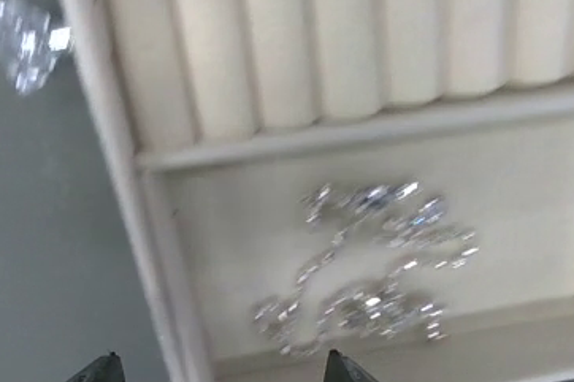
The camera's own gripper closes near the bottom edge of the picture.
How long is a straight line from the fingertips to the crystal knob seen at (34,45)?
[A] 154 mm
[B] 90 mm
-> [B] 90 mm
